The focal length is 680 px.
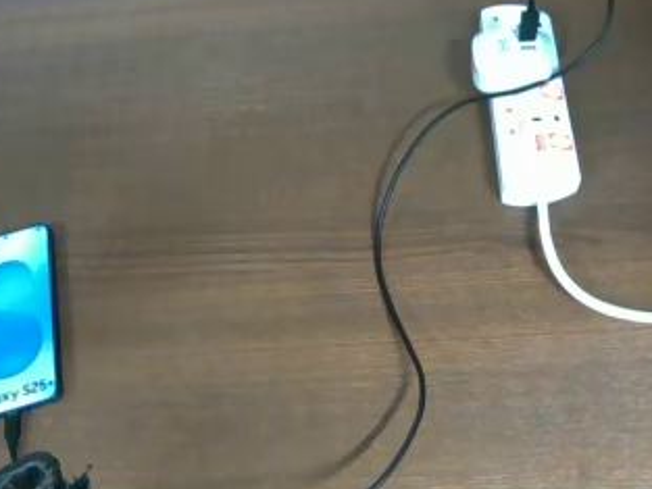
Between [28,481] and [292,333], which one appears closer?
[28,481]

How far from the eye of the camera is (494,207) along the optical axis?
56.0 centimetres

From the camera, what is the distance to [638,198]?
0.544 m

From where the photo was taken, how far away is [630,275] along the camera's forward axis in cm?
51.4

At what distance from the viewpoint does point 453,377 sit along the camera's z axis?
1.635ft

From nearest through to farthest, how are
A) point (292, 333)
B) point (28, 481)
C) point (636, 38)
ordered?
1. point (28, 481)
2. point (292, 333)
3. point (636, 38)

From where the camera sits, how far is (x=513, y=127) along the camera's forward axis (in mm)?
562

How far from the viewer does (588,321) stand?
502 mm

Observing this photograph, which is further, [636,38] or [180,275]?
[636,38]

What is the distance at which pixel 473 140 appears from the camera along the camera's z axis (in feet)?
1.944

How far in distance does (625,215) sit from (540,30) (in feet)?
0.575

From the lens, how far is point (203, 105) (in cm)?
65.3

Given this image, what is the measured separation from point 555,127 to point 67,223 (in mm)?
427

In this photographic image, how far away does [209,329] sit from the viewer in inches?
21.45

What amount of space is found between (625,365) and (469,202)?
7.10 inches

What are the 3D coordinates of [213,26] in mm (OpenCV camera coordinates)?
(-112, -222, 700)

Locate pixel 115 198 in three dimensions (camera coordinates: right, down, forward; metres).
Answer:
(-0.183, -0.040, 0.615)

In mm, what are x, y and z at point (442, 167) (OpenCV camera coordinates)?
(103, -67, 584)

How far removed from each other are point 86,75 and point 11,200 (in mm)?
147

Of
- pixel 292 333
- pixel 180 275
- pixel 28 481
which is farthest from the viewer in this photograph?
pixel 180 275

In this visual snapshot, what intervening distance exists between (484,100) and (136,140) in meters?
0.322

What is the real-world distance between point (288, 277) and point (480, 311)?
15.6 centimetres

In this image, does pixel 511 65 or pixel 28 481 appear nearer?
pixel 28 481
